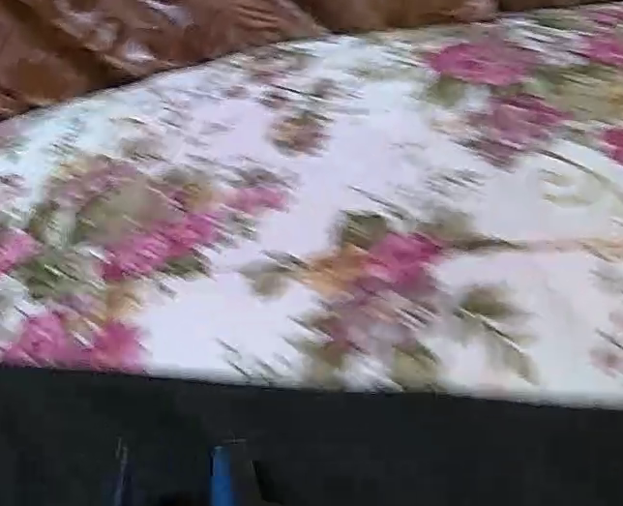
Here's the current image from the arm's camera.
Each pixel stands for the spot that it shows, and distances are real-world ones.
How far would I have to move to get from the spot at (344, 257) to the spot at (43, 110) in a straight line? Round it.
38 cm

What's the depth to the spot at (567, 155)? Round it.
26 cm

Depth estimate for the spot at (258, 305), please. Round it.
22 cm

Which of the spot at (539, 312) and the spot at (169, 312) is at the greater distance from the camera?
the spot at (169, 312)

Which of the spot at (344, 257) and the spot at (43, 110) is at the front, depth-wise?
the spot at (344, 257)

